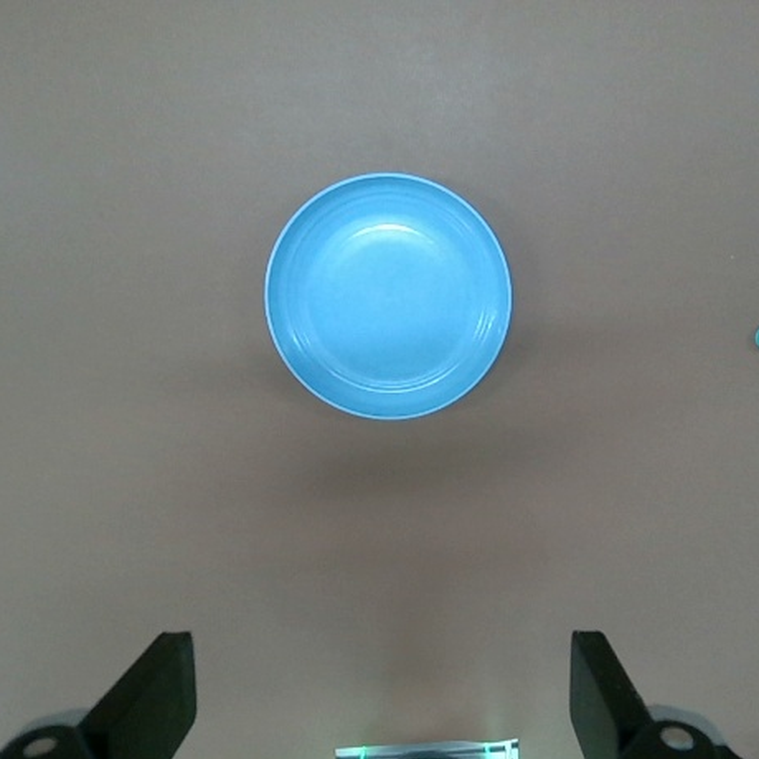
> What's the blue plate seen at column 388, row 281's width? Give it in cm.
19.6cm
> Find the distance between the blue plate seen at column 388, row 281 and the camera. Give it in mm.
525mm
